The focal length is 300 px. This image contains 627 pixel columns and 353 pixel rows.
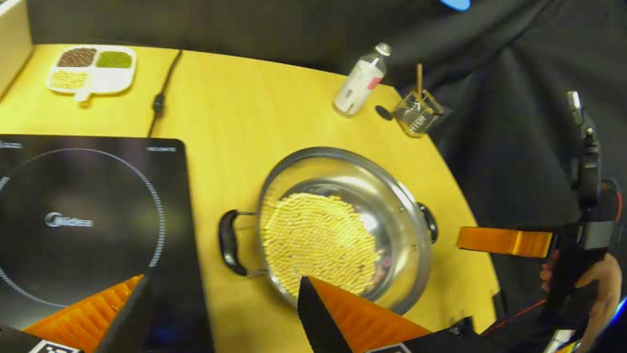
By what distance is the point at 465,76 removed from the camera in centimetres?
77.7

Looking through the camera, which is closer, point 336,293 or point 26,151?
point 336,293

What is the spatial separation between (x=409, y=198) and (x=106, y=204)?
0.39m

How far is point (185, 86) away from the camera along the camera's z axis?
466 millimetres

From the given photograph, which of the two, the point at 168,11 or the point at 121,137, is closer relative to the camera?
the point at 121,137

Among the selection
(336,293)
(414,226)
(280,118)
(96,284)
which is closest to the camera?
(336,293)

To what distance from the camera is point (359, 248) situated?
0.40m

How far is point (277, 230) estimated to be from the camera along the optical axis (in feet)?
1.16

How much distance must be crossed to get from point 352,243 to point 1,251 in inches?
16.56

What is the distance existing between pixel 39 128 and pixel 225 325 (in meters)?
0.40

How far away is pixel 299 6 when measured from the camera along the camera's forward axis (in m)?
0.50

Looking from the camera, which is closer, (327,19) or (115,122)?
(115,122)

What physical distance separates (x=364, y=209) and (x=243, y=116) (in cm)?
26.1

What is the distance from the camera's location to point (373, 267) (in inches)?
15.29

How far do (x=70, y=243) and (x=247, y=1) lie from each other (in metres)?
0.53

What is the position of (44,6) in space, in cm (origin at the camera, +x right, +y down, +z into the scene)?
(-46.8, -36.9, 28.5)

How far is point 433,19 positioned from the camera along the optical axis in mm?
615

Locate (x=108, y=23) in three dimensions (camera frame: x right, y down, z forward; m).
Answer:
(-0.364, -0.334, 0.389)

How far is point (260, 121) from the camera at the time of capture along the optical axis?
1.614 feet

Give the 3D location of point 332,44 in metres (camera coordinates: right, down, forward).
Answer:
(0.060, -0.330, 0.608)

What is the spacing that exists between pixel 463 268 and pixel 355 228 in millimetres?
278

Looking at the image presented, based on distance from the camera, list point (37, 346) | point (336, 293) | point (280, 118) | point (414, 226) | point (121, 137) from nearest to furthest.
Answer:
point (37, 346) → point (336, 293) → point (121, 137) → point (414, 226) → point (280, 118)

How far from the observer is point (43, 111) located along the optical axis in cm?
30.0
